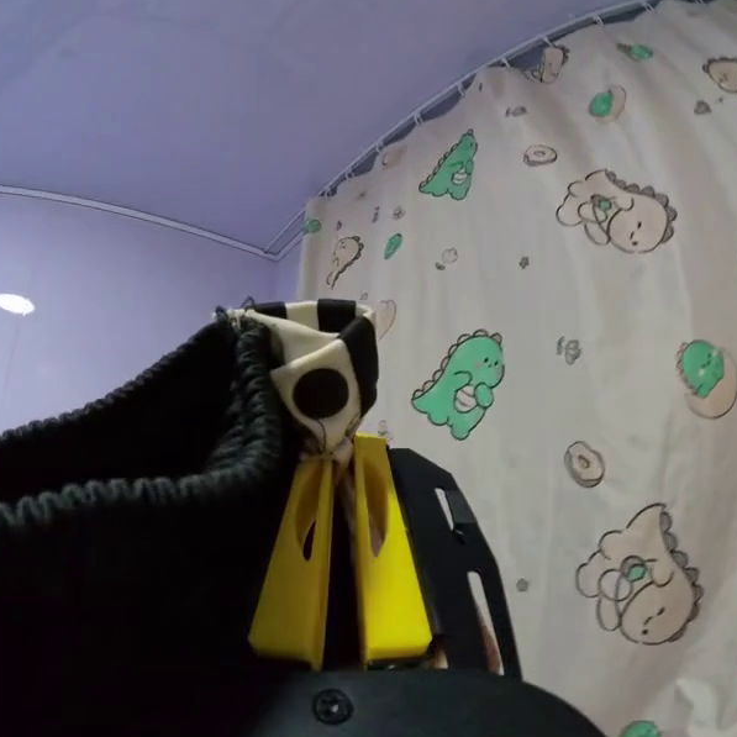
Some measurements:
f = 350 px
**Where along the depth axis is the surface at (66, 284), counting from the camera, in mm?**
~1424mm

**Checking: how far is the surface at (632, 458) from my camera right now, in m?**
~0.383m

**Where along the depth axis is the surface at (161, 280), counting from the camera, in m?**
~1.752m

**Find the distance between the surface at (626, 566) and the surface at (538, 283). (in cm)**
~46.6cm

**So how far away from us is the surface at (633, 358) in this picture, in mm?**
~422mm

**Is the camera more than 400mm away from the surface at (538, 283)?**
yes

